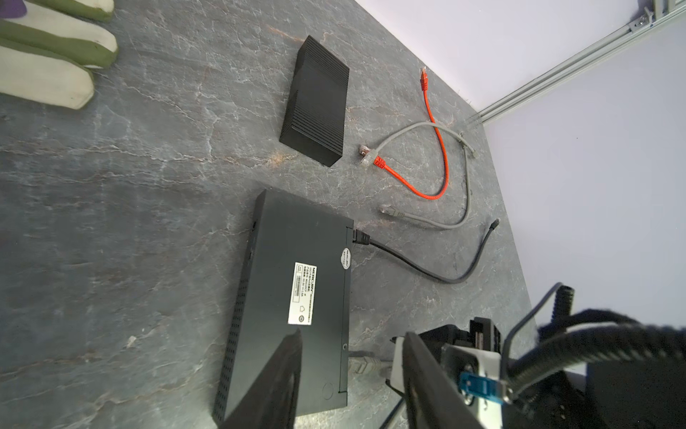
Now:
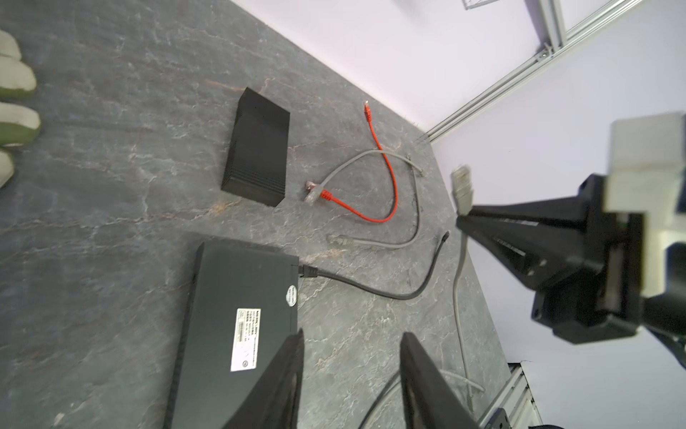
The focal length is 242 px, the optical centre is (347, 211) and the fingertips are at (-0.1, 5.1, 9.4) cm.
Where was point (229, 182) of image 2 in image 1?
[288, 134]
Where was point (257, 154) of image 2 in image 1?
[317, 108]
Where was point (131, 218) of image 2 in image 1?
[196, 157]
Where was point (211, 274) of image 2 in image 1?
[272, 223]
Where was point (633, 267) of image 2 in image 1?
out of view
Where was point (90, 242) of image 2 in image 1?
[160, 175]
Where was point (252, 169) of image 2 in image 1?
[312, 122]
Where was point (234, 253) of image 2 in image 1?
[293, 205]
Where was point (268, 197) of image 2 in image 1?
[325, 155]
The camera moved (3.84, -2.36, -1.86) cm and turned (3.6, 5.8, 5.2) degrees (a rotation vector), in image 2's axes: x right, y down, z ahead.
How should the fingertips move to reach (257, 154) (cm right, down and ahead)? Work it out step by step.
Match in image 1: (317, 108)
Lens distortion: small, but non-square pixels can throw off triangulation
Depth ≈ 29.3 cm
Right of the camera ≈ -10.9 cm
Down from the camera ≈ -6.4 cm
Offset = (right, down, depth) - fingertips = (-10.9, -6.4, 29.3) - (-0.1, 5.1, 9.4) = (-10.8, -11.5, 19.9) cm
Between the fingers? no
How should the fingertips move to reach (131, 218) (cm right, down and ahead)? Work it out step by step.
Match in image 1: (196, 157)
Lens distortion: small, but non-square pixels can throw off triangulation
Depth ≈ 21.0 cm
Right of the camera = (x - centre x) · depth / focal length = (131 - 347) · 21.0 / 242 = -18.7 cm
Down from the camera = (y - centre y) · depth / focal length = (218 - 211) · 21.0 / 242 = 0.6 cm
Offset = (right, down, depth) - fingertips = (-18.7, 0.6, 21.0) - (-0.1, 5.1, 9.4) = (-18.6, -4.5, 11.6) cm
Between the fingers? no
